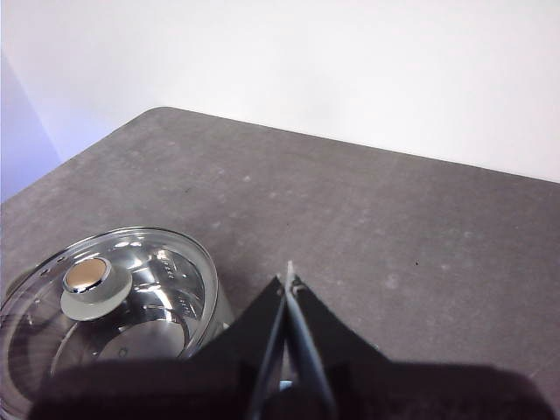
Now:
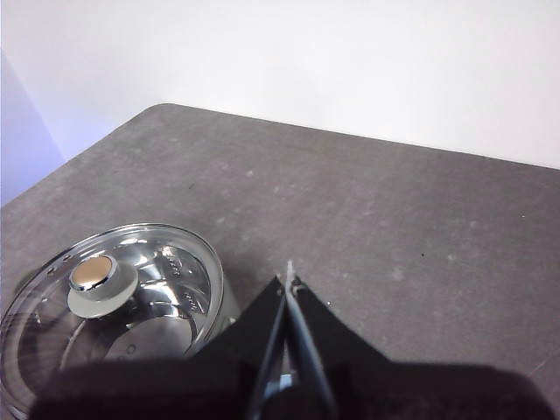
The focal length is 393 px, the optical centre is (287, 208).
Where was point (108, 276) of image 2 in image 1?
[101, 279]
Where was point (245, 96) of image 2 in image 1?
[244, 102]
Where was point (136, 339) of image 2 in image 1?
[129, 342]
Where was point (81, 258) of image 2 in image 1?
[75, 260]
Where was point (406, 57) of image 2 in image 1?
[404, 67]
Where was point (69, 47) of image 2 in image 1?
[69, 49]
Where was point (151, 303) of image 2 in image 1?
[145, 306]
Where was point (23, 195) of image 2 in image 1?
[18, 195]
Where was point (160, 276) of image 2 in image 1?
[154, 280]
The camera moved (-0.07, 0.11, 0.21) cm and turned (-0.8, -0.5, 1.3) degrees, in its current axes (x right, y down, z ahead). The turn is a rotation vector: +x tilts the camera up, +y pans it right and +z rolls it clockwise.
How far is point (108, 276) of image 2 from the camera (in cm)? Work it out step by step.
Same point in image 1: (101, 279)
Lens distortion: small
With the camera's turn undone = (101, 279) rotated by (0.8, 0.5, -1.3) degrees = (107, 277)
Disparity in x = 107 − 108 = -1 px, too small to triangulate
Depth ≈ 37.0 cm
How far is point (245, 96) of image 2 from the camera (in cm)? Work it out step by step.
Same point in image 1: (244, 102)
Lens distortion: small
With the camera's turn undone = (244, 102) rotated by (0.8, 0.5, -1.3) degrees = (245, 97)
Disparity in y = 97 − 96 = 1 px, too small to triangulate
Depth ≈ 95.2 cm
